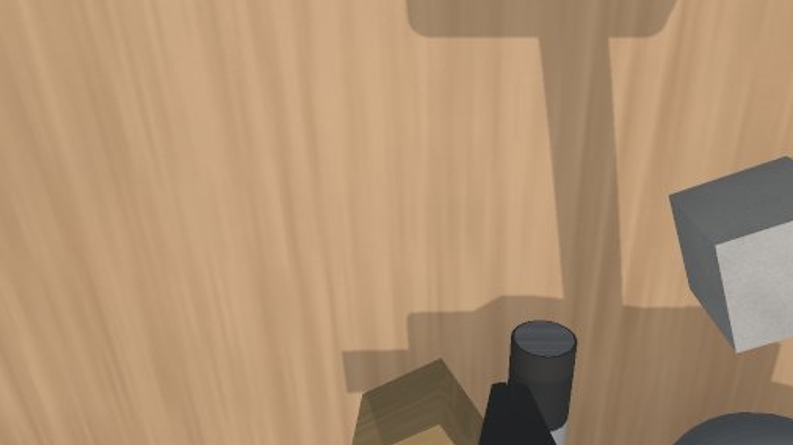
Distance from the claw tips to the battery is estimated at 37 millimeters.
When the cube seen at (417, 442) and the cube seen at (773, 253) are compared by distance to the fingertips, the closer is the cube seen at (417, 442).
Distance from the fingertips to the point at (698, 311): 85 millimeters.
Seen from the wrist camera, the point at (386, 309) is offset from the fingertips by 36 millimeters to the left.
